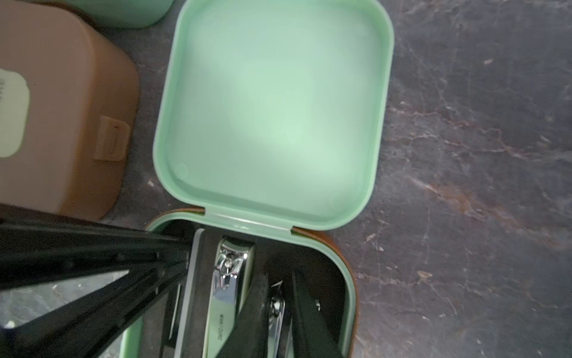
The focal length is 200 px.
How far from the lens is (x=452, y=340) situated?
0.10m

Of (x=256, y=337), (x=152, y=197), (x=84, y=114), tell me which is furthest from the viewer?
(x=152, y=197)

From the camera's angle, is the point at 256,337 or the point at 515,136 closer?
the point at 256,337

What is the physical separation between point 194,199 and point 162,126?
43mm

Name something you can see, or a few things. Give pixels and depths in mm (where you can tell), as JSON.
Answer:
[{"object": "insert", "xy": [309, 257], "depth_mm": 106}, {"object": "matte brown case", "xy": [62, 108], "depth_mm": 96}, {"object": "open mint case", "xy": [272, 108], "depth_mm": 107}, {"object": "bench", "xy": [464, 124], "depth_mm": 102}, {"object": "polished chrome clipper", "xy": [276, 312]}]

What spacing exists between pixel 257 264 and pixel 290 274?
18 millimetres

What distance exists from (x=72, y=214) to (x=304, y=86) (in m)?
0.14

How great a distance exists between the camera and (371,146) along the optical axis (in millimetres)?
104

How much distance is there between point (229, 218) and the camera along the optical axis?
0.10 meters

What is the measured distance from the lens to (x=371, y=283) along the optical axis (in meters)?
0.11

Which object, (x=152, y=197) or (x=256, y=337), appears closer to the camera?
(x=256, y=337)

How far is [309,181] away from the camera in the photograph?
106 millimetres

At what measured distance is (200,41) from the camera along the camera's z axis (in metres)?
0.11

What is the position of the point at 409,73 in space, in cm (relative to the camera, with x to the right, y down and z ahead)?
(6.7, -4.9, 10.5)

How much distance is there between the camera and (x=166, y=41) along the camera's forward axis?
0.387 feet

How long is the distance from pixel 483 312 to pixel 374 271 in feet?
0.18

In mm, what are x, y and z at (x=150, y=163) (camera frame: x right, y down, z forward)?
(-78, -6, 119)

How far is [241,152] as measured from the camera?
0.11 metres
